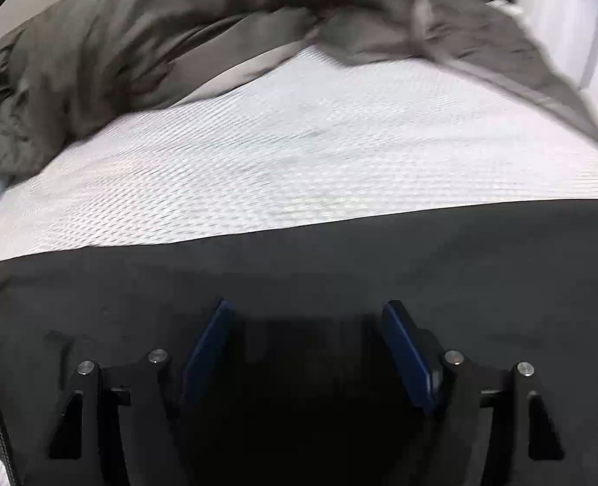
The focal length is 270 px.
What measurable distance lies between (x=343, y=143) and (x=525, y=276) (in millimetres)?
192

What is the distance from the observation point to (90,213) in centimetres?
19.4

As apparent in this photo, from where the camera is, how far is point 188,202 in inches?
7.56

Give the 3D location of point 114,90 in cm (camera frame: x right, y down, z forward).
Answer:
(-29.4, -24.0, 29.4)

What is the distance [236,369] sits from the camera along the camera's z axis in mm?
116

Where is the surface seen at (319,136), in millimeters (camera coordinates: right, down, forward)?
(19, -104, 245)

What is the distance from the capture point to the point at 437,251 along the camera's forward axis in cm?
14.9

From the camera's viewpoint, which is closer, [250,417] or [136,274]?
[250,417]

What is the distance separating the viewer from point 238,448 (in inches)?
3.61

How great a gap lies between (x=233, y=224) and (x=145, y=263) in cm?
6.6

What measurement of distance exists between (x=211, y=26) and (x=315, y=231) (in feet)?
1.289

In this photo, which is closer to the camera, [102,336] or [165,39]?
[102,336]

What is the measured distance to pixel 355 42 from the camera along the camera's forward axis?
36.1 cm

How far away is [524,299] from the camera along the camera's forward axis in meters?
0.121

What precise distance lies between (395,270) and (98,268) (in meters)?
0.202

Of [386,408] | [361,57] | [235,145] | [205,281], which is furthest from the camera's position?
[361,57]

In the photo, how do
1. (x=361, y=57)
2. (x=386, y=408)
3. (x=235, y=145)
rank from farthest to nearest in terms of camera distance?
(x=361, y=57) > (x=235, y=145) > (x=386, y=408)

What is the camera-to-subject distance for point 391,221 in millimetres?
168

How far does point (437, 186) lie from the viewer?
0.191 meters

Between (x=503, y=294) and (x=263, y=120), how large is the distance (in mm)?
279

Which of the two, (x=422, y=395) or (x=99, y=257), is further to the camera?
(x=99, y=257)

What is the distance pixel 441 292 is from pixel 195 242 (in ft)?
0.502

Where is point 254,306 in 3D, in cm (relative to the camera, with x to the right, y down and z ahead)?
(-2.4, 3.3, 13.6)
